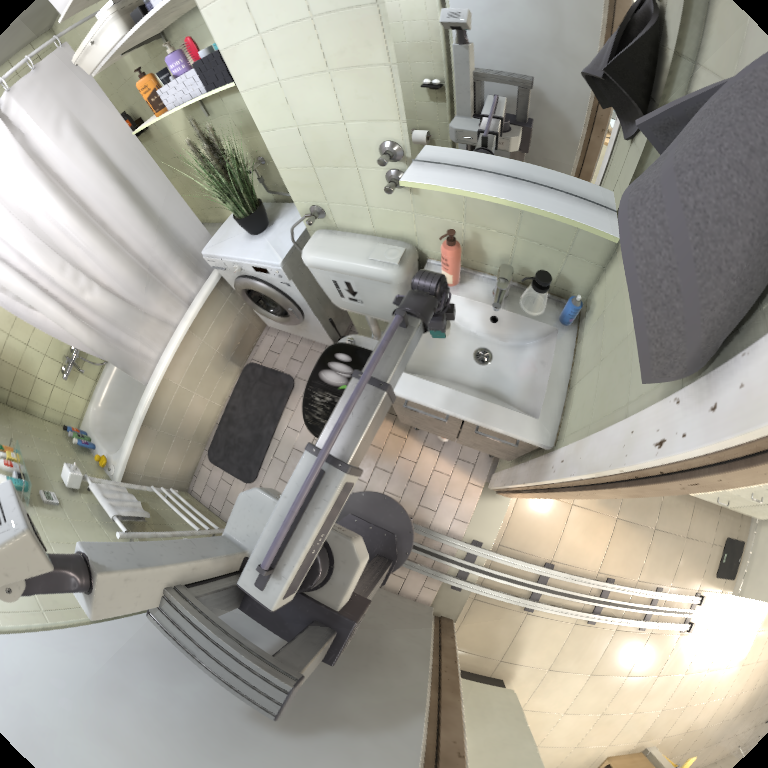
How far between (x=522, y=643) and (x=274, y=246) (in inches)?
94.89

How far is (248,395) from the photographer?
6.480 ft

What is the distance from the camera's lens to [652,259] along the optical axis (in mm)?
191

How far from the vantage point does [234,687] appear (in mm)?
301

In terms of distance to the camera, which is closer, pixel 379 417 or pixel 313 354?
pixel 379 417

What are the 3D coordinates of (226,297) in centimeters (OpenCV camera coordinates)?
(-96.6, -53.0, 170.1)

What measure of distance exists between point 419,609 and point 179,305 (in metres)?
2.053

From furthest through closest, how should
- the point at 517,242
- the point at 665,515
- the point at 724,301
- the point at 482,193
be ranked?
1. the point at 665,515
2. the point at 517,242
3. the point at 482,193
4. the point at 724,301

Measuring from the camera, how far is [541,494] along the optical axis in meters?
0.856

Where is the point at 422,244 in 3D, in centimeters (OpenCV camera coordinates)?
(12.4, -44.8, 93.1)

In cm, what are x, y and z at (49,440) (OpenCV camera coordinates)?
(-187.5, 31.7, 100.4)

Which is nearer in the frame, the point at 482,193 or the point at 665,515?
the point at 482,193

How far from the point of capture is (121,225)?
3.120ft

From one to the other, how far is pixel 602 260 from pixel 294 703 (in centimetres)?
133.5

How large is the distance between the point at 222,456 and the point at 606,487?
2.065m

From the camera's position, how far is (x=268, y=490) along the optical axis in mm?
712

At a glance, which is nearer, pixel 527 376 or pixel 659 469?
pixel 659 469

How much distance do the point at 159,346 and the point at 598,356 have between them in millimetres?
1899

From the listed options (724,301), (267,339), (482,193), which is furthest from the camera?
(267,339)

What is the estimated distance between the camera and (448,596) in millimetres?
1378

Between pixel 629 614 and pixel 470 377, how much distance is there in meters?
1.860

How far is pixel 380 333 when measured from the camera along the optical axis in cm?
153.7

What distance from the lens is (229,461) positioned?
183.6 cm
